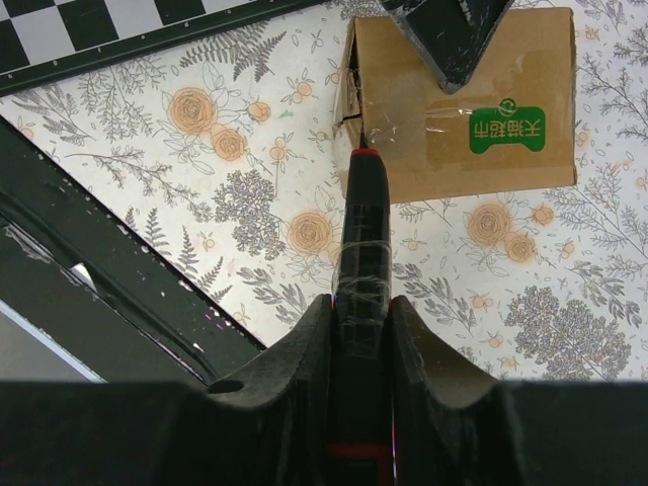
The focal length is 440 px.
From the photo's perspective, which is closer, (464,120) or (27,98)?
(464,120)

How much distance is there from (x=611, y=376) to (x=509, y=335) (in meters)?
0.129

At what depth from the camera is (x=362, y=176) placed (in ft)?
0.567

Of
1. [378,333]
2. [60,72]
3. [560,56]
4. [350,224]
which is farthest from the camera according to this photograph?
[60,72]

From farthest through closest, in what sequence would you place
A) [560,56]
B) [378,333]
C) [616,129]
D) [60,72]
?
1. [616,129]
2. [60,72]
3. [560,56]
4. [378,333]

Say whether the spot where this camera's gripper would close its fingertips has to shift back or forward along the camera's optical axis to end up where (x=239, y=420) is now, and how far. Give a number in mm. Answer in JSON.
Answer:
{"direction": "back", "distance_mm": 116}

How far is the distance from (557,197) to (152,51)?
38.6 centimetres

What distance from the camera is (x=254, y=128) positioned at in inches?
15.59

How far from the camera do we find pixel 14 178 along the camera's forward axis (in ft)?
1.309

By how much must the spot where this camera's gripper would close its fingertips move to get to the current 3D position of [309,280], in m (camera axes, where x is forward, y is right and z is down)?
(0.270, -0.026, 0.016)

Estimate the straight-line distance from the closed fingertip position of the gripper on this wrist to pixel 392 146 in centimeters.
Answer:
10.4

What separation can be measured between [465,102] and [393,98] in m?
0.038

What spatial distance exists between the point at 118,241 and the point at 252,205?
123mm

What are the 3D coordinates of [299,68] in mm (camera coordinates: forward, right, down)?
(389, -21, -153)

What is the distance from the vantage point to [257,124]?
1.297 feet

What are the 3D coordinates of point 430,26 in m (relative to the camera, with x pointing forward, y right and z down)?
(0.176, 0.044, -0.088)

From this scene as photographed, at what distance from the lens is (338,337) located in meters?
0.100

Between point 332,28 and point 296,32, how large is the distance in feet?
0.105

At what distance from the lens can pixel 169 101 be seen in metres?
0.391

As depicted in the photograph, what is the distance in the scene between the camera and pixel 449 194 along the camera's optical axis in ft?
0.752

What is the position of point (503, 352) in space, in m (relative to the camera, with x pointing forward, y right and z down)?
(0.434, 0.186, 0.113)

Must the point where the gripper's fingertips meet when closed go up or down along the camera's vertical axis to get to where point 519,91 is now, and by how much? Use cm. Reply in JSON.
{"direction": "up", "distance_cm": 9.9}

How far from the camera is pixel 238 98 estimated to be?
0.392 m

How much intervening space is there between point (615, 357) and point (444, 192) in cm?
35.8

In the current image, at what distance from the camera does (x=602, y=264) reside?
0.422 metres

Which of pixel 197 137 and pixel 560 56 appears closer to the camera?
pixel 560 56

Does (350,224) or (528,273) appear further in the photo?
(528,273)
